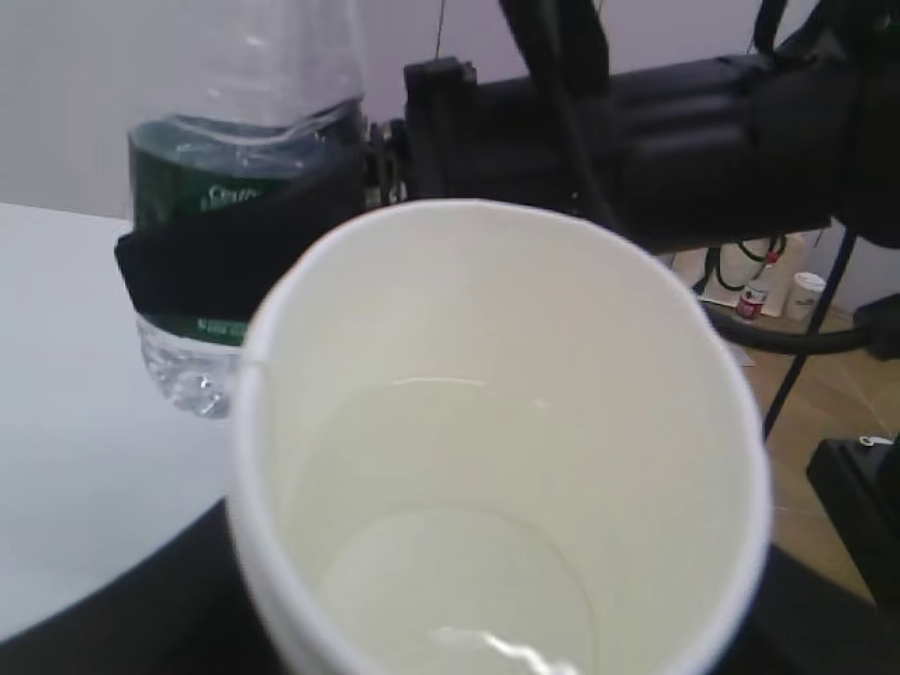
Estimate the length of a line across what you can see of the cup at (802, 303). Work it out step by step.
Physical size ≈ 14.8 cm
Endpoints: (798, 321), (811, 273)
Size in the image = √((811 - 798)² + (321 - 273)²) = 50 px
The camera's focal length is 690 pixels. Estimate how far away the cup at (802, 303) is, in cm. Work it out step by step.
Distance from the camera = focal length · physical size / size in the image = 690 · 14.8 / 50 = 204.2 cm
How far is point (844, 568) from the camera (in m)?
1.294
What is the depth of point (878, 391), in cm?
180.6
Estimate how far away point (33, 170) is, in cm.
71.9
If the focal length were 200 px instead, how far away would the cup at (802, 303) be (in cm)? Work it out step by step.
Distance from the camera = focal length · physical size / size in the image = 200 · 14.8 / 50 = 59.2 cm
